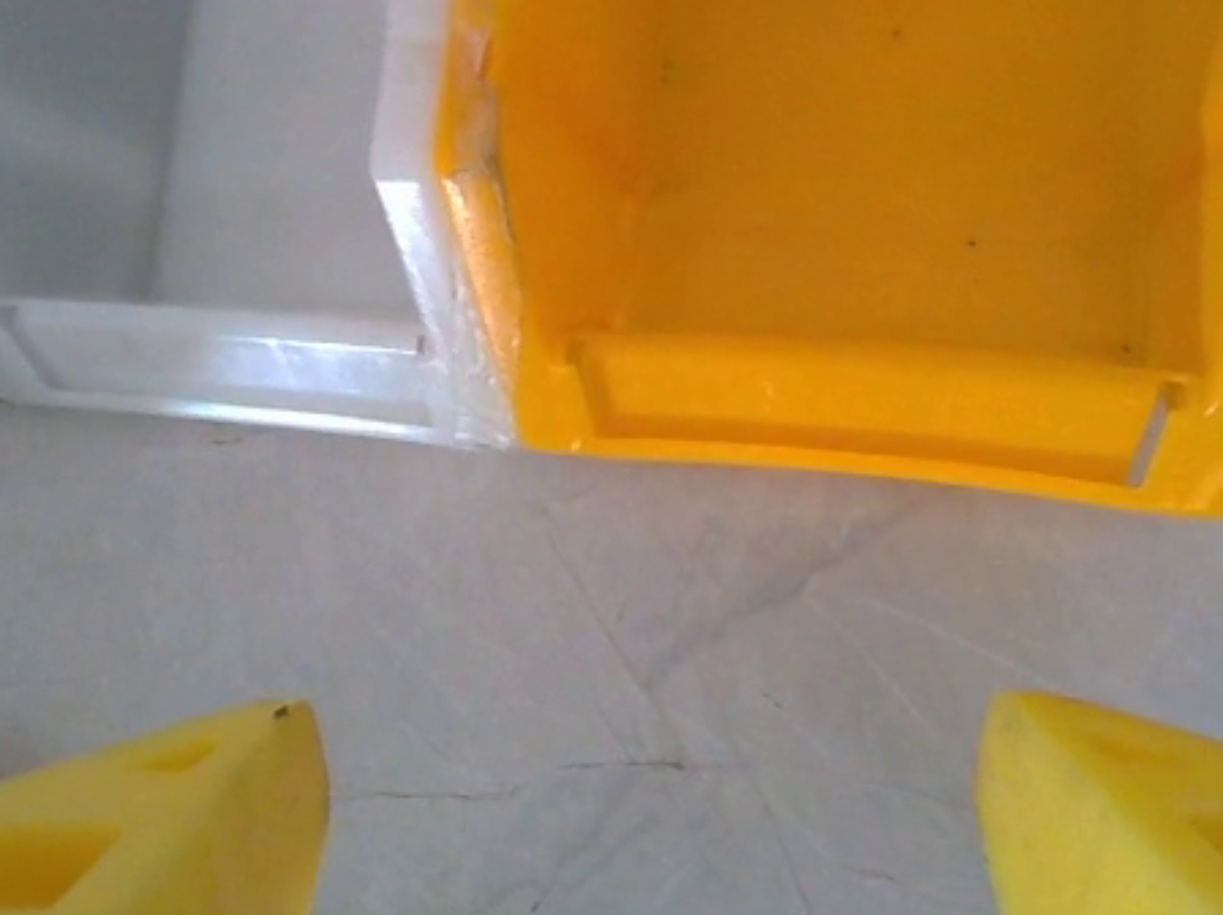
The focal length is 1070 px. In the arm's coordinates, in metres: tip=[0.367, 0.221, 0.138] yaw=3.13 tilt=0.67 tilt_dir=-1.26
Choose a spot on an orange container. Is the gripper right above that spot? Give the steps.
Orange container: at (862, 407)
Going straight down, the gripper lands at: (798, 627)
Offset right in the picture ≈ 0.016 m
Offset up in the picture ≈ 0.038 m
Picture right, in the arm's axes = (cos(yaw), sin(yaw)) = (cos(3.13), sin(3.13)) = (-1.000, 0.012)
Picture up, in the arm's axes = (-sin(yaw), cos(yaw)) = (-0.012, -1.000)
Move = offset right × picture right + offset up × picture up = 0.016 × (-1.000, 0.012) + 0.038 × (-0.012, -1.000) = (-0.016, -0.038) m
Goal = tip + move = (0.367, 0.221) + (-0.016, -0.038) = (0.351, 0.183) m
Length of the move = √((-0.016)² + (-0.038)²) = 0.041 m
Lined up (within 0.02 m)? 0.041 ≥ 0.02, so no
